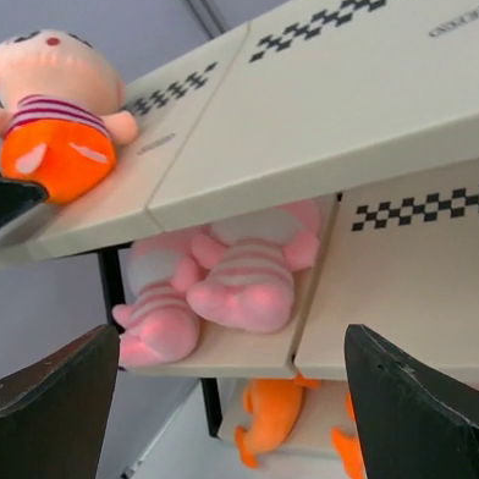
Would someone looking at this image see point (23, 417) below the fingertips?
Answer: Yes.
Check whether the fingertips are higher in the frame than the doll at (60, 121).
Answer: No.
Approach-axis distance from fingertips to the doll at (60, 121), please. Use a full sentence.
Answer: Looking down the gripper's axis, the fingertips are behind the doll at (60, 121) by 24.7 centimetres.
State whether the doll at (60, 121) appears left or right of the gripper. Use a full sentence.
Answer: Relative to the end effector, the doll at (60, 121) falls on the left.
